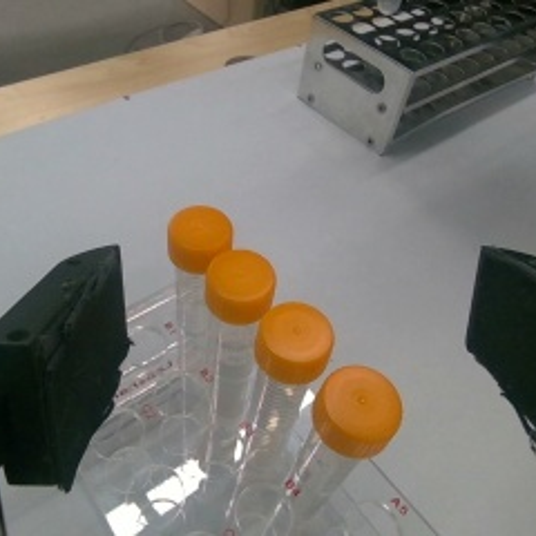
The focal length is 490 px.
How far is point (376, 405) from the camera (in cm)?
11.8
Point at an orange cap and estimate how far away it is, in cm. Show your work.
Pixel: (358, 403)
Opposite edges: (337, 452), (376, 374)
Apparent span = √((376 − 337)² + (452 − 374)²) = 87 px
True span ≈ 2.1 cm
Distance = focal length × true span ÷ apparent span = 490 × 2.1 ÷ 87 = 11.8 cm
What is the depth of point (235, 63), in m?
0.501
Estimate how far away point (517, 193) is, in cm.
37.3
